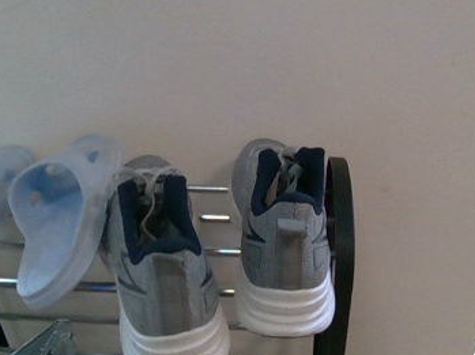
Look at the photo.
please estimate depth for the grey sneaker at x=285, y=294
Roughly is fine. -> From the viewpoint of this photo, the grey sneaker at x=285, y=294 is 426 mm away.
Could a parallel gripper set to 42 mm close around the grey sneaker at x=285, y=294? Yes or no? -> no
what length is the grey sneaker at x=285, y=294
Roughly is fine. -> The longest side of the grey sneaker at x=285, y=294 is approximately 163 mm.
